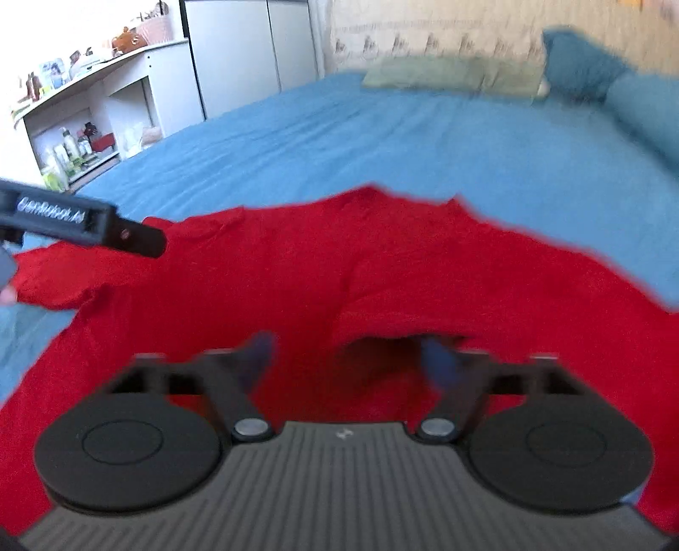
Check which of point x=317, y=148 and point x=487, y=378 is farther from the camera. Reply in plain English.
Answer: Point x=317, y=148 is farther.
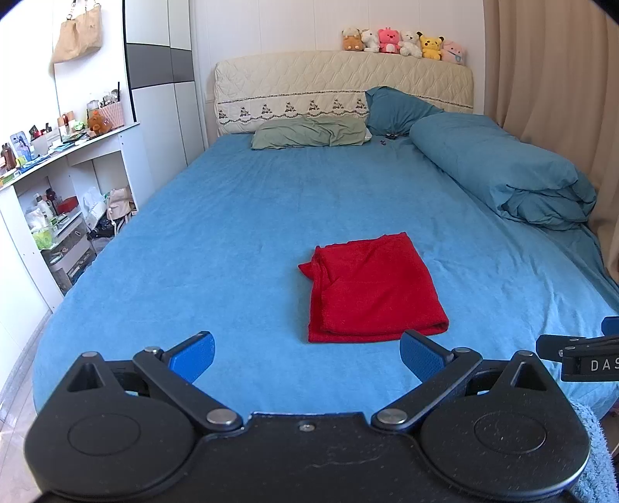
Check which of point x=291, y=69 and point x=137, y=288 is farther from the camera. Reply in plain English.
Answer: Point x=291, y=69 is farther.
